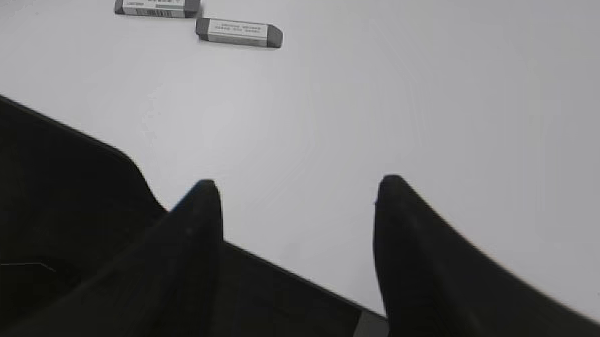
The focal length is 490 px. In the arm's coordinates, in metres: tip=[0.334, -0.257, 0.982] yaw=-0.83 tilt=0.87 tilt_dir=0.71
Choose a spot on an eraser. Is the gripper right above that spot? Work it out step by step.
Eraser: pixel (210, 30)
Spot straight below the gripper: (276, 328)
Error right in the image ≈ -0.056 m
Error up in the image ≈ 0.182 m
Image right, in the arm's axes = (cos(yaw), sin(yaw)) = (cos(-0.83), sin(-0.83)) = (0.675, -0.738)
Image up, in the arm's axes = (-sin(yaw), cos(yaw)) = (0.738, 0.675)
Move = error right · image right + error up · image up = -0.056 · (0.675, -0.738) + 0.182 · (0.738, 0.675) = (0.097, 0.164) m
Goal = tip + move = (0.334, -0.257) + (0.097, 0.164) = (0.431, -0.093) m
Length of the move = √(0.097² + 0.164²) = 0.191 m
Lined up (within 0.02 m)? 0.191 ≥ 0.02, so no
